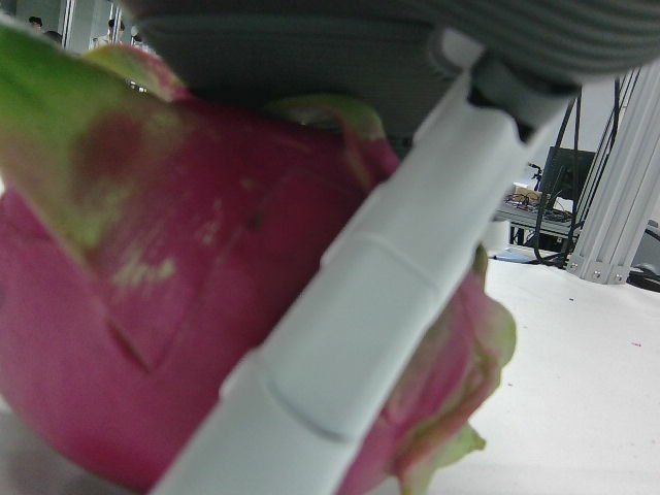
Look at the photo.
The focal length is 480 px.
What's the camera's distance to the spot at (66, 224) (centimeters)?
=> The spot at (66, 224) sits about 8.1 cm away.
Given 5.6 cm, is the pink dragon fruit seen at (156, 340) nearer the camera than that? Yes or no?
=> no
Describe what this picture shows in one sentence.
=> A close-up of a pink dragon fruit on a white surface, with a white segmented gripper finger in front of it and cables, metal framing and equipment in the background.
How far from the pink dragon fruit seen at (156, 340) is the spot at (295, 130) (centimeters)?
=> They're about 4.6 cm apart.
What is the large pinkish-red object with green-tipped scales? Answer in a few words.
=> A dragon fruit
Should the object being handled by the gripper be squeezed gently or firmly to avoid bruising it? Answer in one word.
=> Gently
